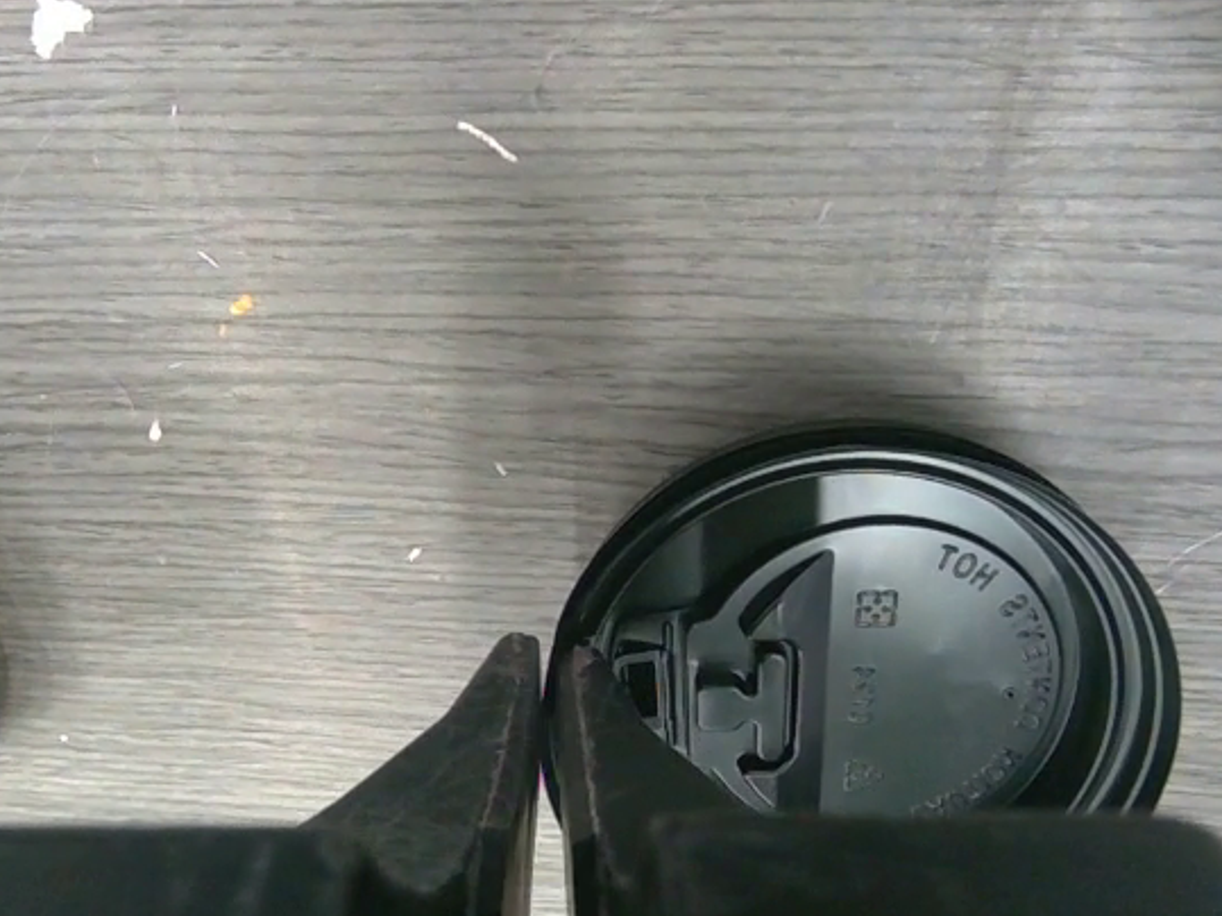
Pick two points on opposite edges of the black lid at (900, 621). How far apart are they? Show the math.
Actual span ≈ 8.6 cm
Opposite edges: (563, 621), (1164, 621)
Span in pixels = 1164 - 563 = 601 px
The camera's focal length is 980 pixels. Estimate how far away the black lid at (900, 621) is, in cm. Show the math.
Depth = focal length * actual span / span in pixels = 980 * 8.6 / 601 = 14.0 cm
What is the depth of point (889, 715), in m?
0.15
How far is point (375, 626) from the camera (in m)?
0.18
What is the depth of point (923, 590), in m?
0.14
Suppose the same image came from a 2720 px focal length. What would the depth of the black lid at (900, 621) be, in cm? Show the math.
Depth = focal length * actual span / span in pixels = 2720 * 8.6 / 601 = 38.9 cm
